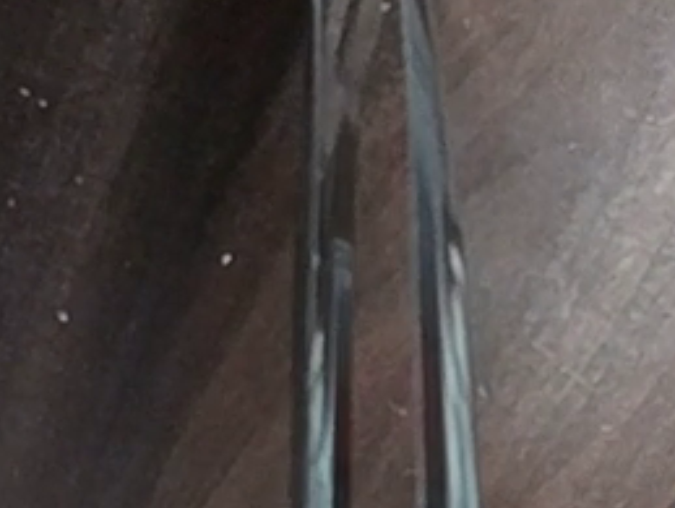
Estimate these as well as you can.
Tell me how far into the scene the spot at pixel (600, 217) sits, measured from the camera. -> Around 7.5 inches.
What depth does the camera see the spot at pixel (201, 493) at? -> Around 9.1 inches.
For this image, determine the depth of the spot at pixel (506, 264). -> Around 7.8 inches.
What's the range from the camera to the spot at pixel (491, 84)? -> Around 7.3 inches.
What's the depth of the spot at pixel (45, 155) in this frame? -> Around 8.1 inches.
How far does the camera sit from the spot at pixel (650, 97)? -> Around 7.1 inches.
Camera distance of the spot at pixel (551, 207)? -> Around 7.6 inches.
